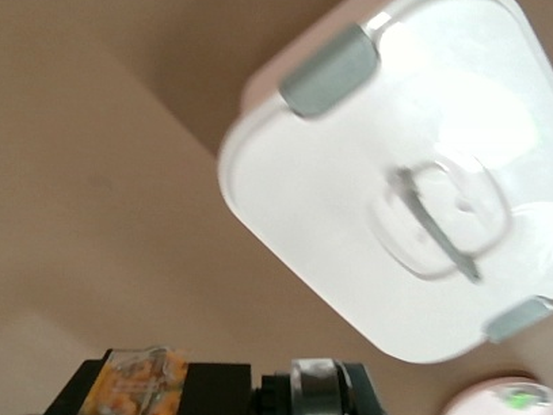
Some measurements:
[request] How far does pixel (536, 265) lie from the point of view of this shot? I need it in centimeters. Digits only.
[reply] 46.1
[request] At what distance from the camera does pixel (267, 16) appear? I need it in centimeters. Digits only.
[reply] 46.5
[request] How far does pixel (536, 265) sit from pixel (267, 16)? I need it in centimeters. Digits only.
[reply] 31.9
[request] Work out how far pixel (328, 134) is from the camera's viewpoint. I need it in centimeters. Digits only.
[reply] 36.3
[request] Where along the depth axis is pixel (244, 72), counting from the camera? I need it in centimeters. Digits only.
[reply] 48.9
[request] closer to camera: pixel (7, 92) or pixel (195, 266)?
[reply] pixel (7, 92)
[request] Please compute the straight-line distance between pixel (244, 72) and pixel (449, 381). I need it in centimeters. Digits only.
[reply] 57.0
